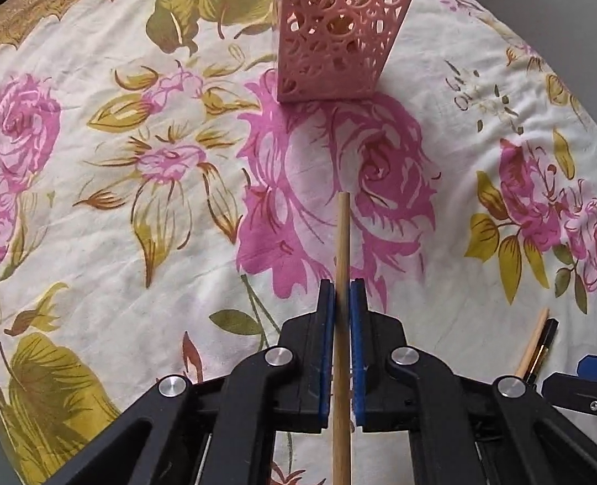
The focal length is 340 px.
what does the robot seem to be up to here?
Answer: picking up a thin wooden stick, maybe to put in the pink holder
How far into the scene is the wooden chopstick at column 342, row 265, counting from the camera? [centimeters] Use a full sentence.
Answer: From where the picture was taken, the wooden chopstick at column 342, row 265 is about 13.0 cm away.
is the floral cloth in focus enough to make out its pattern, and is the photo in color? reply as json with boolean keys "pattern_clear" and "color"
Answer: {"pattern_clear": true, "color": true}
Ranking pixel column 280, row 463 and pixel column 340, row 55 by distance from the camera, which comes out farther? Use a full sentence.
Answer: Checking pixel column 280, row 463 against pixel column 340, row 55, the farther from the camera turns out to be pixel column 340, row 55.
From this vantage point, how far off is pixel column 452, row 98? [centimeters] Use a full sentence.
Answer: The depth of pixel column 452, row 98 is 22.8 cm.
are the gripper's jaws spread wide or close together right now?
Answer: close together
